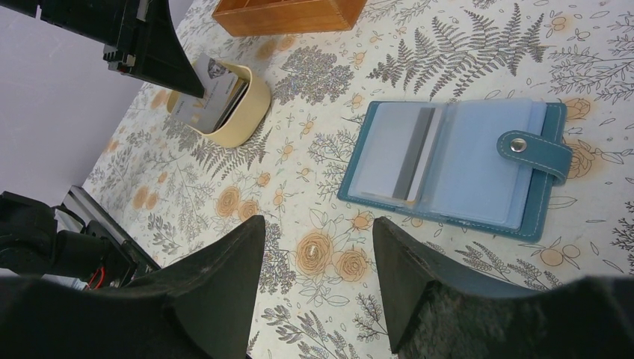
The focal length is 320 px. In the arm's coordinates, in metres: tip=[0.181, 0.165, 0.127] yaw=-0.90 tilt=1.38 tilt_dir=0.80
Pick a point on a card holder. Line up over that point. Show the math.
Card holder: at (492, 201)
Where the gripper would land: (410, 270)
Offset right in the image ≈ 0.066 m
Offset up in the image ≈ 0.037 m
Image right, in the arm's axes = (cos(yaw), sin(yaw)) = (cos(-0.90), sin(-0.90)) = (0.622, -0.783)
Image up, in the arm's axes = (-sin(yaw), cos(yaw)) = (0.783, 0.622)
Move = offset right × image right + offset up × image up = 0.066 × (0.622, -0.783) + 0.037 × (0.783, 0.622) = (0.070, -0.029) m
Goal = tip + move = (0.181, 0.165) + (0.070, -0.029) = (0.251, 0.136) m
Length of the move = √(0.070² + (-0.029)²) = 0.076 m
Lined up before moving (within 0.02 m)? 0.076 ≥ 0.02, so no
